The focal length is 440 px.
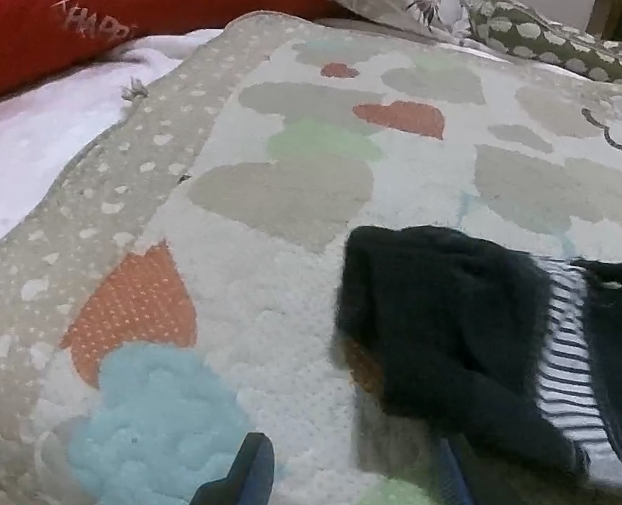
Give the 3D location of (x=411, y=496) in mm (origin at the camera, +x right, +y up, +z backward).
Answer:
(40, -99, -154)

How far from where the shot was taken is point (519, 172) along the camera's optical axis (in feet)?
1.132

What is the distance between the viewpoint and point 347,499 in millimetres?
153

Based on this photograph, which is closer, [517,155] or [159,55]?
[517,155]

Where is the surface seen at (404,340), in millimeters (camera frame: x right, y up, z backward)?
(38, -36, -175)

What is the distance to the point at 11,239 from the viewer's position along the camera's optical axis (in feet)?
0.784

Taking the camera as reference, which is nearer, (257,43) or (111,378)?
(111,378)

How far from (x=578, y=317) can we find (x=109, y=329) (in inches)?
9.33

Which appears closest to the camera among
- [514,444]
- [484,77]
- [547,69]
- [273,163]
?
[514,444]

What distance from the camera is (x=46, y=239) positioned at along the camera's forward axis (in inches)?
9.62

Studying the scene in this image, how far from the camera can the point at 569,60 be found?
0.632m

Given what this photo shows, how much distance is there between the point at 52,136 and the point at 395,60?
41.4 centimetres

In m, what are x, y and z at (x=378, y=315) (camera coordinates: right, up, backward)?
(0.029, -0.027, -0.185)

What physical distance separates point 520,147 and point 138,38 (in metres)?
0.558

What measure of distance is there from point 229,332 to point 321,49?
0.460 metres

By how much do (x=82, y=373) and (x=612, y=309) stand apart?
276 mm

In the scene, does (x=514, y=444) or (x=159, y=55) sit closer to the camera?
(x=514, y=444)

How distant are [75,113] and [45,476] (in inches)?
15.66

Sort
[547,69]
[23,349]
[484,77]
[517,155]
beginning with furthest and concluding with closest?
[547,69]
[484,77]
[517,155]
[23,349]

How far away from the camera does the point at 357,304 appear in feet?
0.656

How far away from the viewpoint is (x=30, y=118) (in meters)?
0.433

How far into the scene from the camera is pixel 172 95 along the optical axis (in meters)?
0.417

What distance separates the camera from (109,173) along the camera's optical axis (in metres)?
0.315
